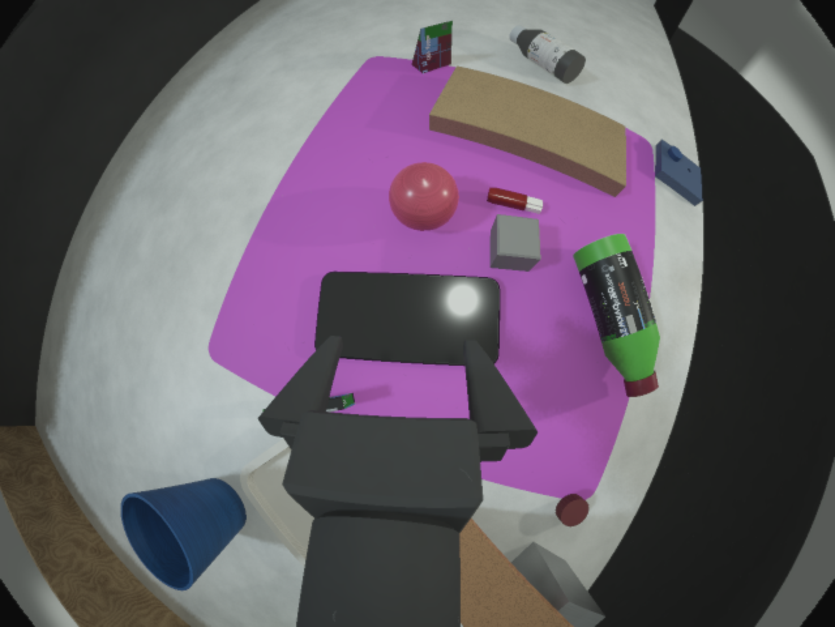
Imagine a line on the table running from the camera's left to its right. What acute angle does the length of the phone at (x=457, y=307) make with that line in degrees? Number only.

3

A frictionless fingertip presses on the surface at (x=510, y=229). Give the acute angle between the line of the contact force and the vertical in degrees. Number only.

0

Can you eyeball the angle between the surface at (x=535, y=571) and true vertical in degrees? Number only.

0

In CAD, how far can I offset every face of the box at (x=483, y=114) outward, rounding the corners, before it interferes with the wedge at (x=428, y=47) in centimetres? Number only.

3.5

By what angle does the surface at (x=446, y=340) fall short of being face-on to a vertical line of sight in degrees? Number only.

0

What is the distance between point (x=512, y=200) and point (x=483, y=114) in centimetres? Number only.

9.8

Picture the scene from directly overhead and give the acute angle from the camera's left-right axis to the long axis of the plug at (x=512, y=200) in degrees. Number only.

13

